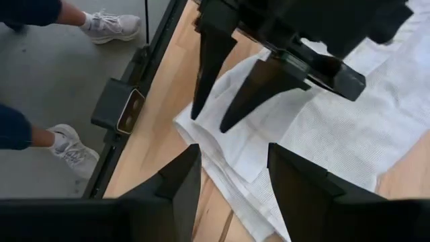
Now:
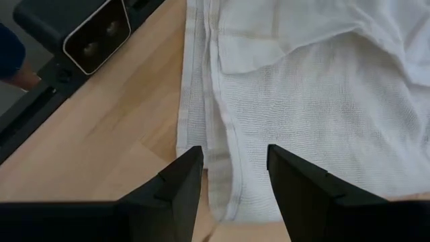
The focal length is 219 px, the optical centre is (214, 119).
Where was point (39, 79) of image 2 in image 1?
[105, 144]
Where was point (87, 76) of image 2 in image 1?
[129, 134]
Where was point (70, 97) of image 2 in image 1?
[124, 149]
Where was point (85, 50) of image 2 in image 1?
[126, 122]
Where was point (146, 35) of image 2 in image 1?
[154, 95]
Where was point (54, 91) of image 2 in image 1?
[113, 148]
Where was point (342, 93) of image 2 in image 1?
hidden
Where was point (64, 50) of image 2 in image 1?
[117, 128]
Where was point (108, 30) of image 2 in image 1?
[134, 106]
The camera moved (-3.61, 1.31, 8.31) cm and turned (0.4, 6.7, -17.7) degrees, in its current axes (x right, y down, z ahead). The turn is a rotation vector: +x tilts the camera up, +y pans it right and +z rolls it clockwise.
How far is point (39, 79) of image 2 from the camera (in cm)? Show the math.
In image 1: (105, 144)
Lens distortion: small
Without the rotation = (105, 144) rotated by (-0.4, -6.7, 17.7) degrees = (68, 106)
Disparity in x = 68 - 39 = 29 px
Pixels from centre = 68 - 214 = -146 px
Depth = (focal length * move right - pixels from centre * move ahead) / disparity = (219 * (-3.61) - (-146) * 8.31) / 29 = (-790.59 - (-1213.26)) / 29 = 422.67 / 29 = 14.6 cm
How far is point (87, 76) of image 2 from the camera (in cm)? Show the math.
In image 1: (129, 134)
Lens distortion: small
Without the rotation = (129, 134) rotated by (-0.4, -6.7, 17.7) degrees = (98, 104)
Disparity in y = 104 - 76 = 28 px
Pixels from centre = 104 - 119 = -15 px
Depth = (focal length * move down - pixels from centre * move ahead) / disparity = (219 * 1.31 - (-15) * 8.31) / 28 = (286.89 - (-124.65)) / 28 = 411.54 / 28 = 14.7 cm
